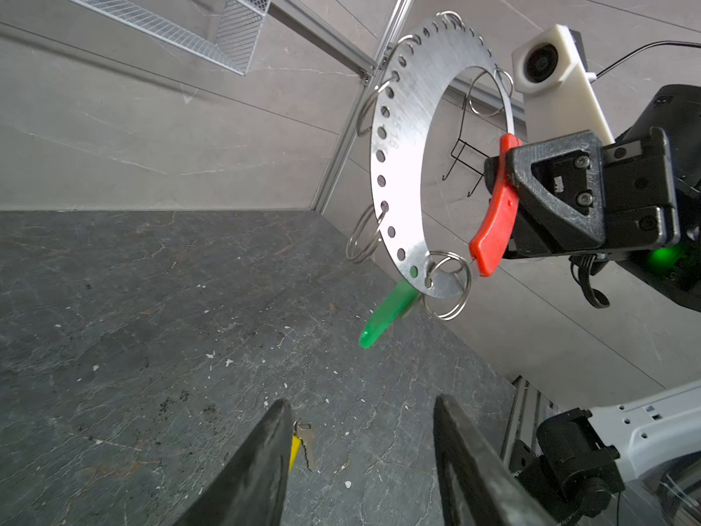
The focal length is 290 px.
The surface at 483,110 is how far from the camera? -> About 67.0 cm.
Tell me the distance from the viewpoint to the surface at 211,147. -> About 62.3 cm.
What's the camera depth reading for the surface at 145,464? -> About 29.0 cm.
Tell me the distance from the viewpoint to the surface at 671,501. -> About 54.5 cm.
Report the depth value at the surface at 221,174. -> About 67.2 cm.
